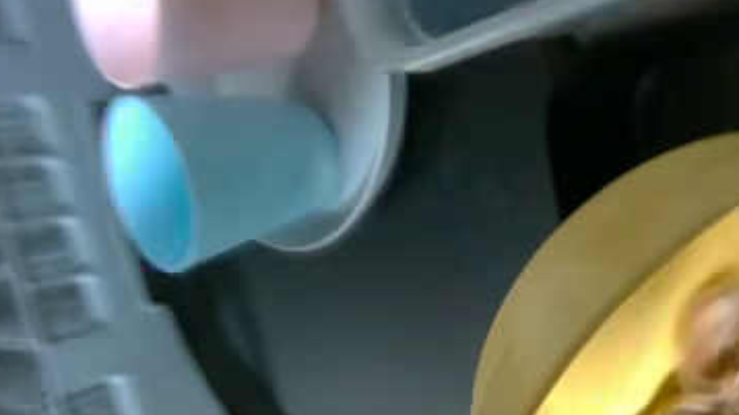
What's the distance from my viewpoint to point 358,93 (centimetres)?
Approximately 32 cm.
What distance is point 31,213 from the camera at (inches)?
Approximately 18 in.
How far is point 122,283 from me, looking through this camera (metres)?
Approximately 0.48 m.
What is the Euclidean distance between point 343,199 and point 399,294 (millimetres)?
Approximately 55 mm.
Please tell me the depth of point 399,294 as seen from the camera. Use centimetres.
Approximately 33 cm.
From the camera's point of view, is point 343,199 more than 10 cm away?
Yep.
